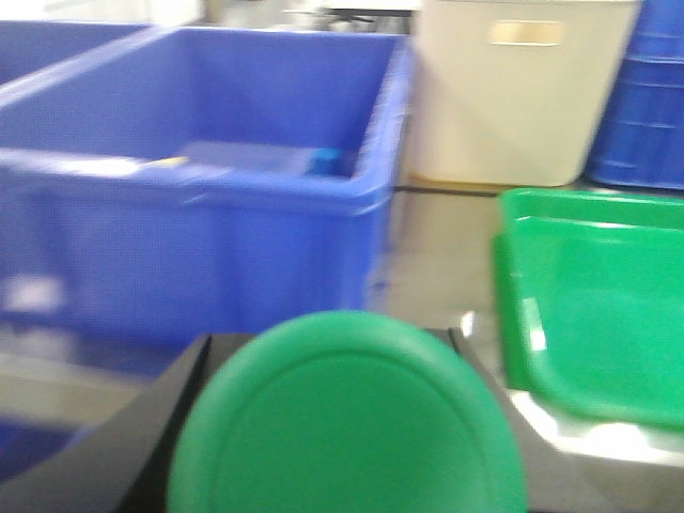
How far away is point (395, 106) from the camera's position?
463 millimetres

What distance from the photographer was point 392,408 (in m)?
0.07

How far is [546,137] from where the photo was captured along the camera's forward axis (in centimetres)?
64.8

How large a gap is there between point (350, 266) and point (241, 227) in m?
0.08

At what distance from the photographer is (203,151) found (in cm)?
78.4

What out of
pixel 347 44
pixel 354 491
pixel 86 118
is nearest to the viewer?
pixel 354 491

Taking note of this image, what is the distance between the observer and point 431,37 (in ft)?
2.01

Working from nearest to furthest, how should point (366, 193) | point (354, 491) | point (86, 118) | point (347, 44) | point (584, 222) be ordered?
point (354, 491)
point (366, 193)
point (86, 118)
point (584, 222)
point (347, 44)

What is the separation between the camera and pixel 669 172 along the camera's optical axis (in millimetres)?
671

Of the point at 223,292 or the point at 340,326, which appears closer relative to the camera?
the point at 340,326

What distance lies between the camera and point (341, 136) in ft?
2.52

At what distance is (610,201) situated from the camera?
1.974 ft

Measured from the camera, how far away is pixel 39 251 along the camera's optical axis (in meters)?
0.41

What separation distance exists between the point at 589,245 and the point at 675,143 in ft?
0.68

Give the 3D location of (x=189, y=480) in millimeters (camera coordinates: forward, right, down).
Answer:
(72, -19, 33)

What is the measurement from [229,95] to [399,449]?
76.0 centimetres

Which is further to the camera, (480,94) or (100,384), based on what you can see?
(480,94)

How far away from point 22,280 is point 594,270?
1.705 feet

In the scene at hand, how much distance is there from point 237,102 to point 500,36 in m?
0.38

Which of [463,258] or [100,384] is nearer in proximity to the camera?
[100,384]

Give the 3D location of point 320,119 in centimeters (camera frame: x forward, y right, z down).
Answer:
(76.3, -1.1, -16.6)

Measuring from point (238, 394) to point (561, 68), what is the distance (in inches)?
24.80

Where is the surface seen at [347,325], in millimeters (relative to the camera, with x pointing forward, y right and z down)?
(82, 3, 14)
